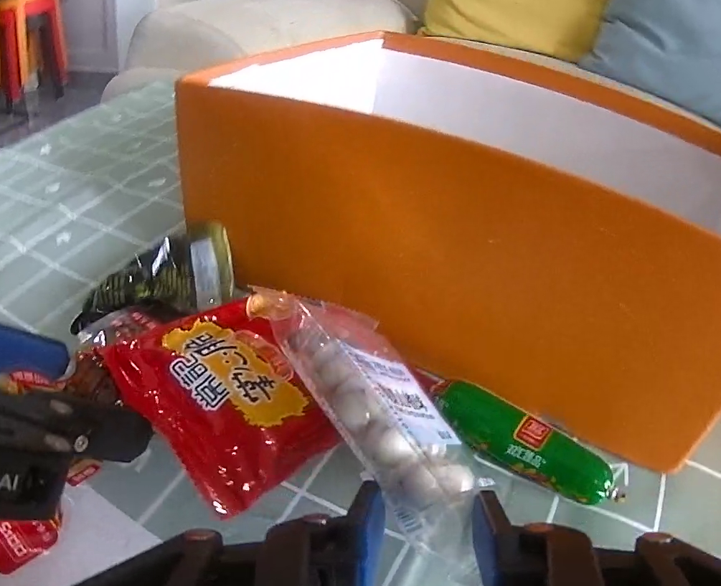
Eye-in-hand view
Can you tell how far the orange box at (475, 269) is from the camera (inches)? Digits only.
8.5
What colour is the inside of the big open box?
The inside of the box is white.
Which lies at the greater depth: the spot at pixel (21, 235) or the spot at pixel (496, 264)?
spot at pixel (21, 235)
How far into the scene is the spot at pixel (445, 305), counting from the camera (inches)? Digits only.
9.2
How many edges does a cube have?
A cube has twelve edges.
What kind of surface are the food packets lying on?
A pale green surface with a grid of white lines
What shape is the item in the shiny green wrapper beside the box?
It is a long cylinder with rounded ends.
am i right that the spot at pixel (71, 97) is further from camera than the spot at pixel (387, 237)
yes
